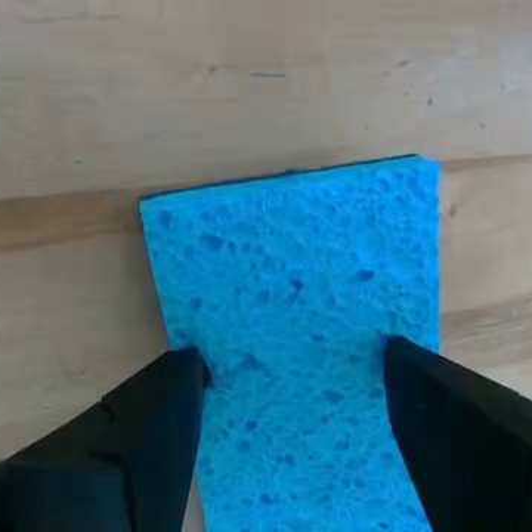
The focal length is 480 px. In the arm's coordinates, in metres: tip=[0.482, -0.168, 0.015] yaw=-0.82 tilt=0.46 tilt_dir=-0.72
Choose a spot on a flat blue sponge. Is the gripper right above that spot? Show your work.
Flat blue sponge: pixel (297, 281)
Going straight down, the gripper lands at: (286, 354)
Gap right in the image ≈ 0.000 m
Gap up in the image ≈ 0.018 m
Image right, in the arm's axes = (cos(yaw), sin(yaw)) = (cos(-0.82), sin(-0.82)) = (0.682, -0.731)
Image up, in the arm's axes = (-sin(yaw), cos(yaw)) = (0.731, 0.682)
Move = gap right × image right + gap up × image up = 0.000 × (0.682, -0.731) + 0.018 × (0.731, 0.682) = (0.013, 0.012) m
Target = tip + move = (0.482, -0.168) + (0.013, 0.012) = (0.495, -0.156) m
Length of the move = √(0.013² + 0.012²) = 0.018 m
Lined up (within 0.02 m)? 0.018 < 0.02, so yes
